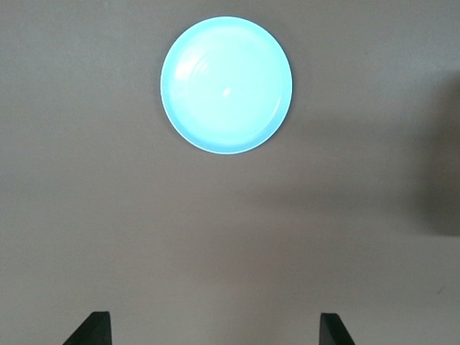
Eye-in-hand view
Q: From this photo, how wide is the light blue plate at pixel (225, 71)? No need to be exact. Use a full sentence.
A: The width of the light blue plate at pixel (225, 71) is 7 inches.
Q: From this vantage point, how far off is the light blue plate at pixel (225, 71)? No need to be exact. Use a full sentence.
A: In camera coordinates, the light blue plate at pixel (225, 71) has a depth of 20 inches.
